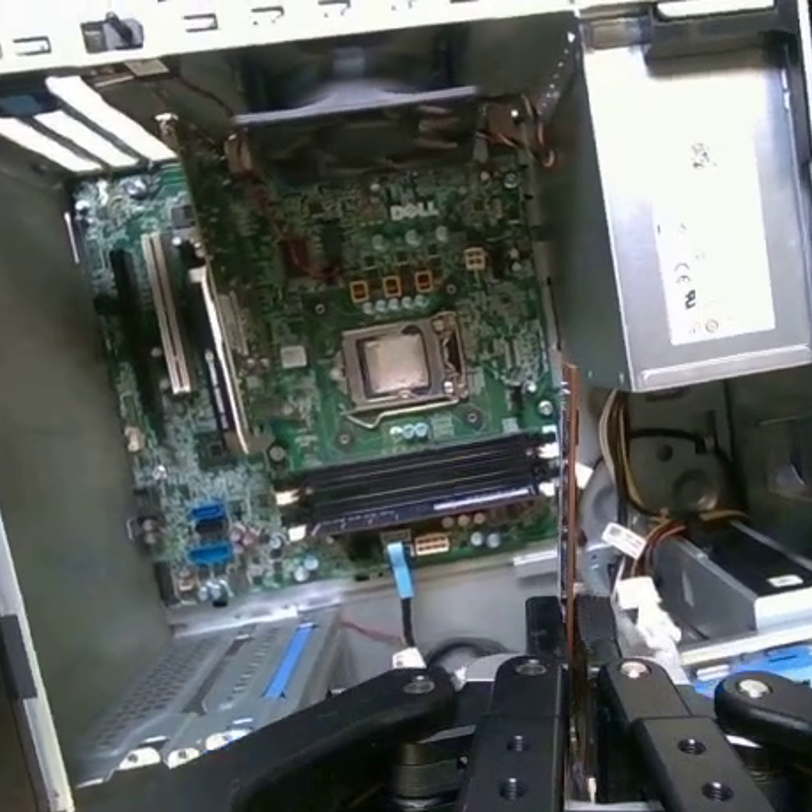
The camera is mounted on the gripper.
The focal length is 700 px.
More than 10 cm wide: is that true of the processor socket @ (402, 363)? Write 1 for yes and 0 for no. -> 0
